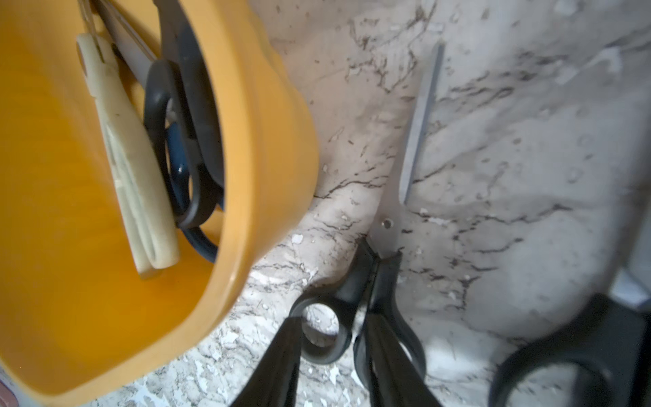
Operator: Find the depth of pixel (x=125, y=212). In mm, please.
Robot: 119 mm.
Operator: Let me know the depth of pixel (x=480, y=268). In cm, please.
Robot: 8.9 cm.
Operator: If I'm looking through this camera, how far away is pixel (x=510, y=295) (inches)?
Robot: 3.4 in.
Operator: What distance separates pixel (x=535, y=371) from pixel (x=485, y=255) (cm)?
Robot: 4.6 cm.
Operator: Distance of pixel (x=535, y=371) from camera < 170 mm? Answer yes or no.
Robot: Yes.
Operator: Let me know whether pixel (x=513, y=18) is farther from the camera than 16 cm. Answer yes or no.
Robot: No.
